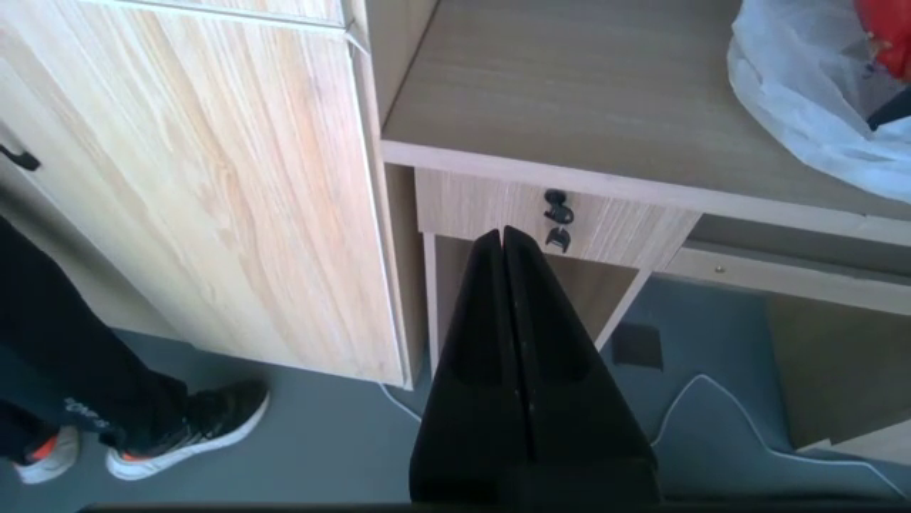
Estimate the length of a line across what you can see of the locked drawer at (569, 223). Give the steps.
True size ≈ 27.2 cm
Edge pixels: (417, 199), (681, 242)
Size in the image = sqrt((681 - 417)^2 + (242 - 199)^2) = 267 px
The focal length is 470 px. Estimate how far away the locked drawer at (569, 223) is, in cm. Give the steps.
Distance from the camera = focal length * true size / size in the image = 470 * 27.2 / 267 = 47.9 cm
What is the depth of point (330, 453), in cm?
92.6
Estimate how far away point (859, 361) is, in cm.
81.9
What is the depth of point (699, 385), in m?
1.007
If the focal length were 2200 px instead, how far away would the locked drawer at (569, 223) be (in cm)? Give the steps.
Distance from the camera = focal length * true size / size in the image = 2200 * 27.2 / 267 = 224.1 cm
